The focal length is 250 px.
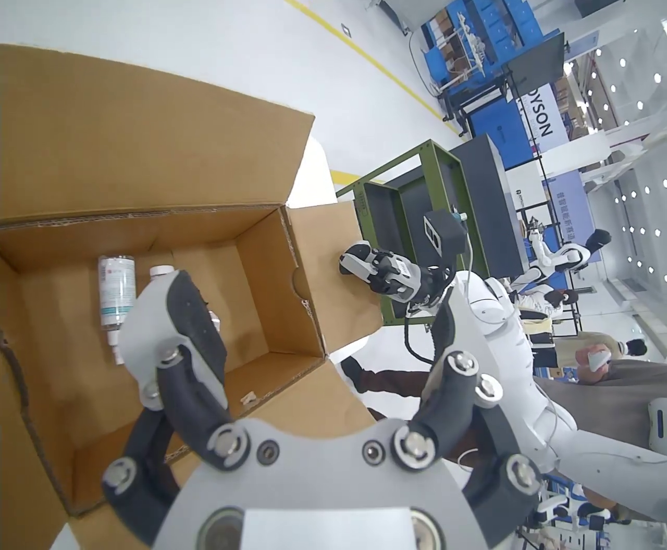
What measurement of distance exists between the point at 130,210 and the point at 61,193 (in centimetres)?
5.1

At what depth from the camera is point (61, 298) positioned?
28.6 cm

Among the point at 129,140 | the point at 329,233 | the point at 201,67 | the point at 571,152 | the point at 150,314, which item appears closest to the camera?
the point at 150,314

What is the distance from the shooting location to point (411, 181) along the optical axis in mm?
1245

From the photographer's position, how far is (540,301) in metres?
2.20

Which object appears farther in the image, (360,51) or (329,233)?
(360,51)

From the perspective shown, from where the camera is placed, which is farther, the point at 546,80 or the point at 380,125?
the point at 546,80

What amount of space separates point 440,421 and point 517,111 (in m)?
5.79

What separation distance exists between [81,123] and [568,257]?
3.79 m

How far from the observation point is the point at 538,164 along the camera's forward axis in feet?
13.39

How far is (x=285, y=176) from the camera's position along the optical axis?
0.31 meters

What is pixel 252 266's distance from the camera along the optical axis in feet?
1.46

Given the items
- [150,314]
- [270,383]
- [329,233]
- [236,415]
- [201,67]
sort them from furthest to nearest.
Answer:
[201,67]
[329,233]
[270,383]
[236,415]
[150,314]

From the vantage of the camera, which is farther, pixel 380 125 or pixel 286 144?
pixel 380 125

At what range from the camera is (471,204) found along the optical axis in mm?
1100

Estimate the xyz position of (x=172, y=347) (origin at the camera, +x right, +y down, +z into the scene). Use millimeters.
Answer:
(-50, 23, 80)

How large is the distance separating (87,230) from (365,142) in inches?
89.56

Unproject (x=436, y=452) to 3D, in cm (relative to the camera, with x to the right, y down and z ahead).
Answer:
(2.7, 4.1, 5.7)

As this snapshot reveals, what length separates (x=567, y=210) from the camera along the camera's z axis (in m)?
4.16

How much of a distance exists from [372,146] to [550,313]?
2194 millimetres

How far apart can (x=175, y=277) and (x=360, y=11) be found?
390.3cm

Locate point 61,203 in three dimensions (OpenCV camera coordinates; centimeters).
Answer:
(-20.6, -5.8, 18.1)

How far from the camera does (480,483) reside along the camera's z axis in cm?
6.3
